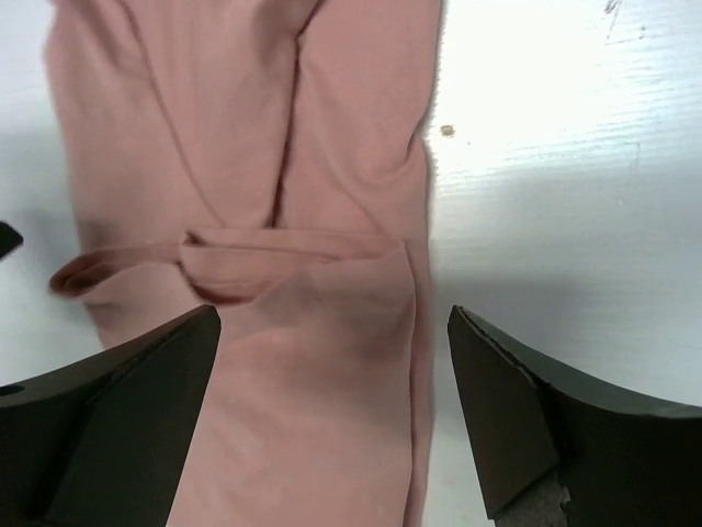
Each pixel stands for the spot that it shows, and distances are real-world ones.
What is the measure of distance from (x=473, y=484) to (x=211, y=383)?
0.167 metres

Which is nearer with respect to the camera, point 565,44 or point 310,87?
point 565,44

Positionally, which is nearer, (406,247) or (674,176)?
(674,176)

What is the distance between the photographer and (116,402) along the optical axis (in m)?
0.086

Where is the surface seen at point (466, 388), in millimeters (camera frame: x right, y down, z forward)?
(35, 36, 131)

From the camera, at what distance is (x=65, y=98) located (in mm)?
269

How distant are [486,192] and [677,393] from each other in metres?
0.117

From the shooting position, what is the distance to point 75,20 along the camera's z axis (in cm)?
25.3

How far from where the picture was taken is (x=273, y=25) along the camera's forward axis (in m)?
0.207

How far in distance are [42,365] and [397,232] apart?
0.316 metres

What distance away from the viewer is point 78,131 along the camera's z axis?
0.272 m

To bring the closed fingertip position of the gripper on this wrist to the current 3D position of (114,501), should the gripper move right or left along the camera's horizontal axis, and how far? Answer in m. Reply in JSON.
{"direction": "left", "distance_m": 0.042}

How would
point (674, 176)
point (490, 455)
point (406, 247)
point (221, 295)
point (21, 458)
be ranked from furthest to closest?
point (221, 295) > point (406, 247) > point (674, 176) > point (490, 455) > point (21, 458)

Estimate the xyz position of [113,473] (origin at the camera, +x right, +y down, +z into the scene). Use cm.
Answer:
(-4.8, 4.1, 8.5)

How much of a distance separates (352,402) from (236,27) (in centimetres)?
20.7

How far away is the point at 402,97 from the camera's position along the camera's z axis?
194mm

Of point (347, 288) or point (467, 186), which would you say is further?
point (347, 288)

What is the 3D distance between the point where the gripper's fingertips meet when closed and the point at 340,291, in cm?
7.7

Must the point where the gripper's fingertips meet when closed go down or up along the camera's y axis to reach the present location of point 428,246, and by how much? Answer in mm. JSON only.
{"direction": "up", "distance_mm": 28}

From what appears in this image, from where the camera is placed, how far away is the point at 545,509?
7.9 cm

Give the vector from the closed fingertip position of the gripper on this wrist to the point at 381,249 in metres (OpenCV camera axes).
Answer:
(0.021, -0.027, 0.064)

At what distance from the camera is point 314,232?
0.731 ft

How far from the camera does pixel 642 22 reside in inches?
6.20

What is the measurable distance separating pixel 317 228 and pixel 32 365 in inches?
11.37

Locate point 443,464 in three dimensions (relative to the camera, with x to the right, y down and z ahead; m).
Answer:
(0.049, 0.104, 0.228)

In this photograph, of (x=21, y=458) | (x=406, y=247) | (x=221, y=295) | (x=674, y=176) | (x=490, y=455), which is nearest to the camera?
(x=21, y=458)

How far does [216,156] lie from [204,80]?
4.0cm
